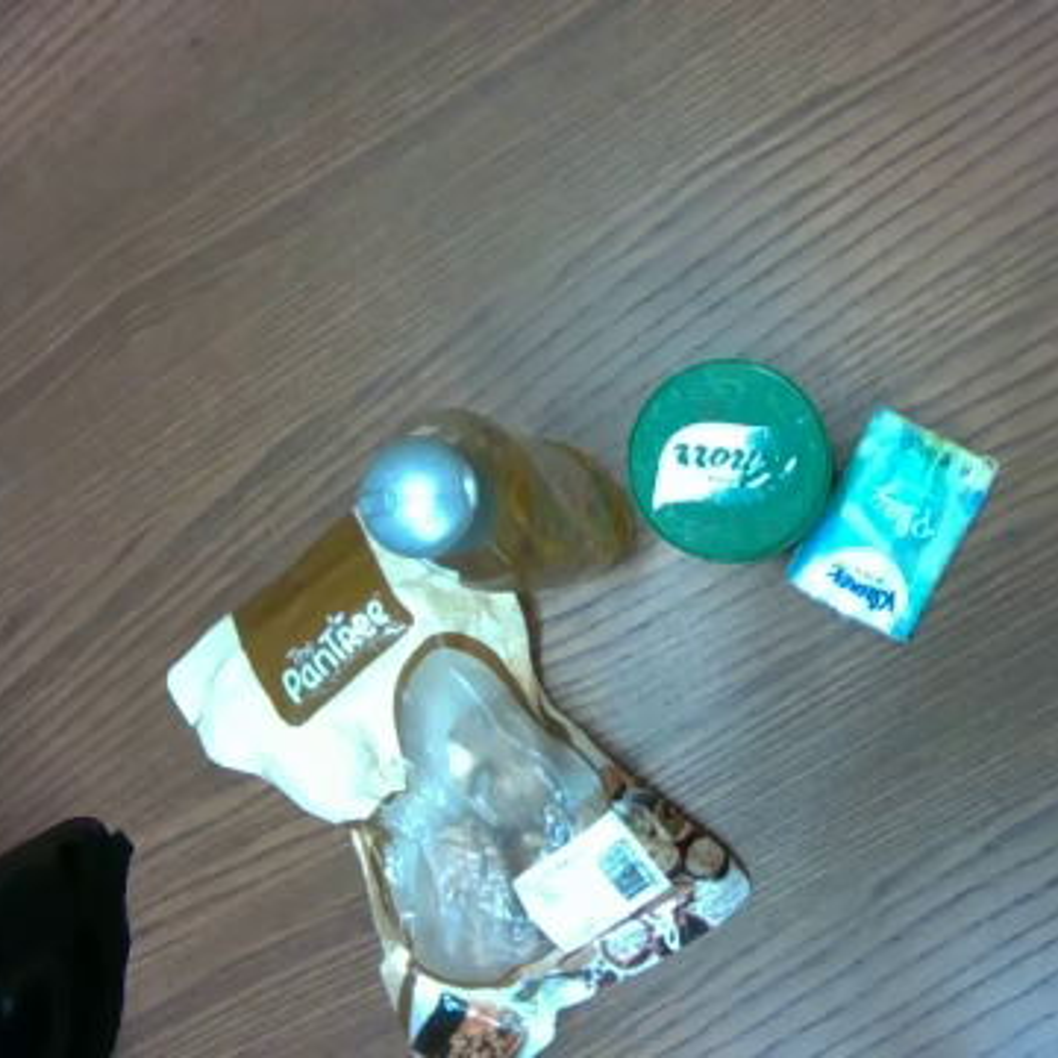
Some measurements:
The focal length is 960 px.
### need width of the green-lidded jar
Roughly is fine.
6 centimeters

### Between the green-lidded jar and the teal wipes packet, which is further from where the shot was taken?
the teal wipes packet

